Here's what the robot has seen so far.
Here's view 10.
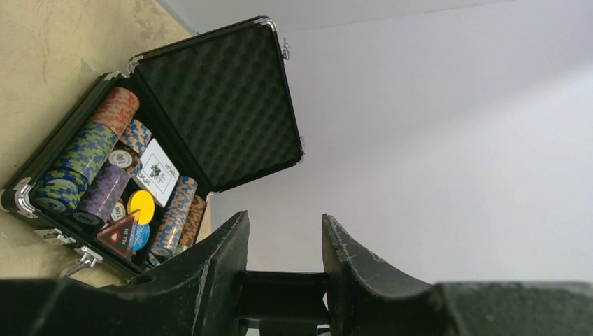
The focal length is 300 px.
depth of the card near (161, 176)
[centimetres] 47.1 centimeters
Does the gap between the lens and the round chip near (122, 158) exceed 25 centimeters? Yes
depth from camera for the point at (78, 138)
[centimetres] 32.4 centimeters
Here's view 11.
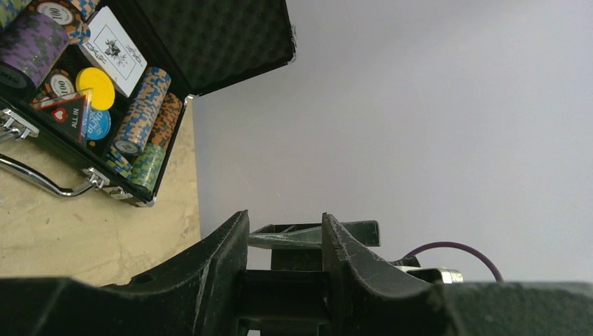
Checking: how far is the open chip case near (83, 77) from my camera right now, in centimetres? 33.8 centimeters
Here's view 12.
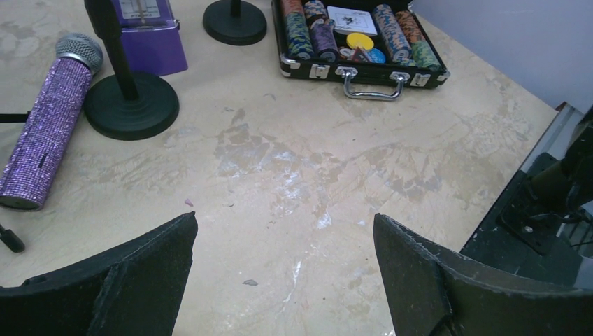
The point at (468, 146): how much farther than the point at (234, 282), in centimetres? 18.4 centimeters
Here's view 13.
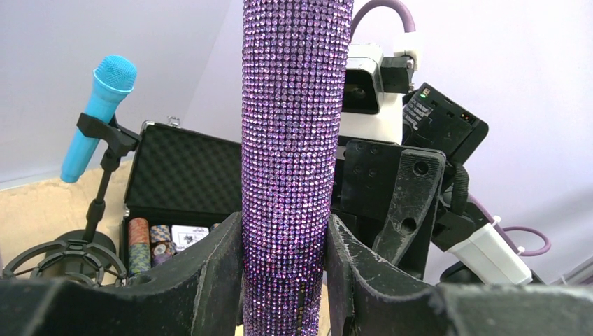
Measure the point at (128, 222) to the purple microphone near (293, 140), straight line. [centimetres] 66.7 centimeters
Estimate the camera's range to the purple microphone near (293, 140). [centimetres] 10.2 centimeters
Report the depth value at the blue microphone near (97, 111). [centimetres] 42.0 centimeters
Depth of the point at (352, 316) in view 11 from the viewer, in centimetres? 6.7 centimeters
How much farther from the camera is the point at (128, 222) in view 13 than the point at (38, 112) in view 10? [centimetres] 32.9 centimeters
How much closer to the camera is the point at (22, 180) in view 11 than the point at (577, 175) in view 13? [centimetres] 29.4 centimeters
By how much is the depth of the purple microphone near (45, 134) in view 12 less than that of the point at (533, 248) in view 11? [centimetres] 24.0 centimeters
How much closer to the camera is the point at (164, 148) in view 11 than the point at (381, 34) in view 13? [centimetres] 22.8 centimeters
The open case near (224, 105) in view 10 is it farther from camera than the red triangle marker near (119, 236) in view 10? Yes
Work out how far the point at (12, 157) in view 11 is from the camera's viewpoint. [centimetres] 28.5 centimeters
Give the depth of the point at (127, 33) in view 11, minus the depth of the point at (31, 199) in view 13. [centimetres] -20.2 centimeters
